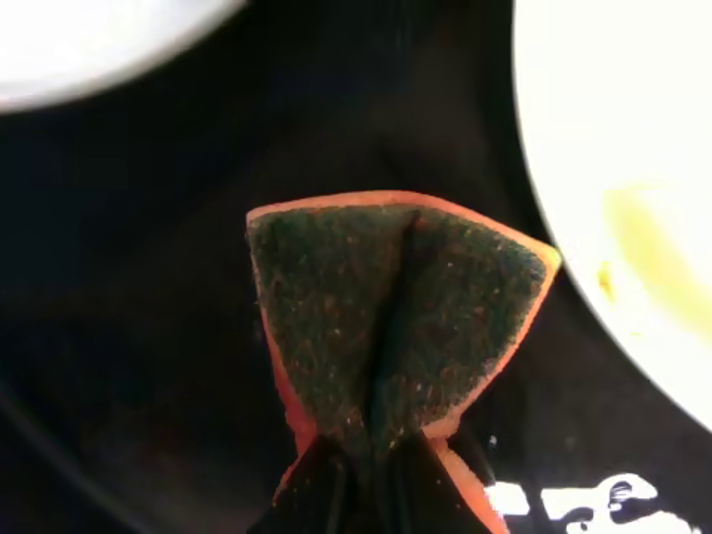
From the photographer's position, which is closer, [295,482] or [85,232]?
[295,482]

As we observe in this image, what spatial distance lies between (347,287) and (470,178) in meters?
0.048

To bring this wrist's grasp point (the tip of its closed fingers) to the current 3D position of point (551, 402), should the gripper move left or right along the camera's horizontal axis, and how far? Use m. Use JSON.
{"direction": "right", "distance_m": 0.045}

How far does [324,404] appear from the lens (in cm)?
8.1

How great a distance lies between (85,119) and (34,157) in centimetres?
1.7

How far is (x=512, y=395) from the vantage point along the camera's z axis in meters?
0.115

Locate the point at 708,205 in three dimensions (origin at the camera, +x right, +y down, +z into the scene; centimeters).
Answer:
(8.0, -1.4, 10.7)

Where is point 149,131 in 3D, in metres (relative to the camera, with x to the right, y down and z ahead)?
(-0.051, -0.034, 0.120)

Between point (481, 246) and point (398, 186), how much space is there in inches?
1.55

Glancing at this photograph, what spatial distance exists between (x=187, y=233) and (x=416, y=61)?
0.228 feet

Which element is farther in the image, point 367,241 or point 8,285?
point 8,285

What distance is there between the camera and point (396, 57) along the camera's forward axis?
11.4 centimetres

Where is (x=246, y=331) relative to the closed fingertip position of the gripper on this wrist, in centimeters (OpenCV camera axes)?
(-2.9, -1.8, 2.6)

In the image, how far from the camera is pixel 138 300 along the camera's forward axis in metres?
0.123

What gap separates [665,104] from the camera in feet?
0.349

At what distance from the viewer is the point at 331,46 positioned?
0.115 meters

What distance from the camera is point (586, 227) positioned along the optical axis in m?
0.108

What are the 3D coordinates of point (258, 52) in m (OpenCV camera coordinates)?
(-0.023, -0.052, 0.117)

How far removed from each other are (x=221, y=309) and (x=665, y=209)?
0.353 ft

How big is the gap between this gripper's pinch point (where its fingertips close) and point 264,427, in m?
0.037

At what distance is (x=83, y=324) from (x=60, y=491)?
0.148ft

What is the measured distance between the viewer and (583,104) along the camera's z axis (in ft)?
0.351

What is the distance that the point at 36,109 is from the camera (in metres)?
0.123

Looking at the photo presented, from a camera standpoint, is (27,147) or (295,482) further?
(27,147)

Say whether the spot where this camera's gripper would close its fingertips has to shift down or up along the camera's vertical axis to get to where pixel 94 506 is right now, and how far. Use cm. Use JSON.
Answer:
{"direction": "down", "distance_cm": 2.9}
